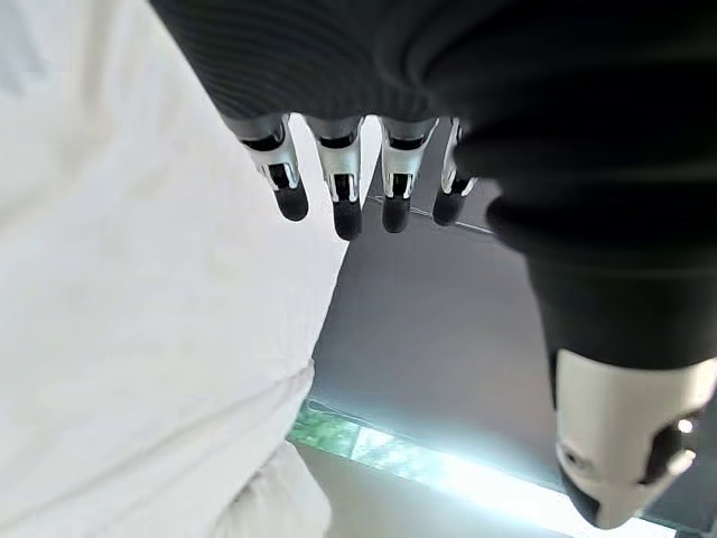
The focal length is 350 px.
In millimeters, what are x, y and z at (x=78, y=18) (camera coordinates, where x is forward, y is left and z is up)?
(194, 162, 152)

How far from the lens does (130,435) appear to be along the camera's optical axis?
1.187 ft

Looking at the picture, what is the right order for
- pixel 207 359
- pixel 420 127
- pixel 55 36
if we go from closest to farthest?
pixel 420 127
pixel 55 36
pixel 207 359

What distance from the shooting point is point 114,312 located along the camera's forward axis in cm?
29.3

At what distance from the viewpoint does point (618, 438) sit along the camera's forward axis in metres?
0.07

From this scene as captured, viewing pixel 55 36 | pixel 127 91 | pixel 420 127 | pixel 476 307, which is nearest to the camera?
pixel 420 127

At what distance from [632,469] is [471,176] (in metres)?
0.06

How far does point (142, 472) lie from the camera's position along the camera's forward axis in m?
0.40

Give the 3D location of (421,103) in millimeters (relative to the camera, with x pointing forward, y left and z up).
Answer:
(71, -11, 38)

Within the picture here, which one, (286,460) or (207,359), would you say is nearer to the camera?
(207,359)

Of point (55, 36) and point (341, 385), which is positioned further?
point (341, 385)

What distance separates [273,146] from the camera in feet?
0.39

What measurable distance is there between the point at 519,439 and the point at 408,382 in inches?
17.42

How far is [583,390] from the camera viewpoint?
6.6cm

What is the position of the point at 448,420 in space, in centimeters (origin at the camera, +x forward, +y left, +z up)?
(132.5, -31.0, -49.7)

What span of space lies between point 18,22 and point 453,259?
1.24m

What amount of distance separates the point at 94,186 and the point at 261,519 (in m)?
0.77

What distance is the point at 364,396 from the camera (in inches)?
54.27

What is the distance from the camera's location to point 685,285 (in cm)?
5.0

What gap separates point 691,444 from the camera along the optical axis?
6.4cm

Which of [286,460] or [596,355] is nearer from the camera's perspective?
[596,355]

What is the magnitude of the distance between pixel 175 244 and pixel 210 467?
41.7 centimetres

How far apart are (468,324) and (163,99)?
1199mm
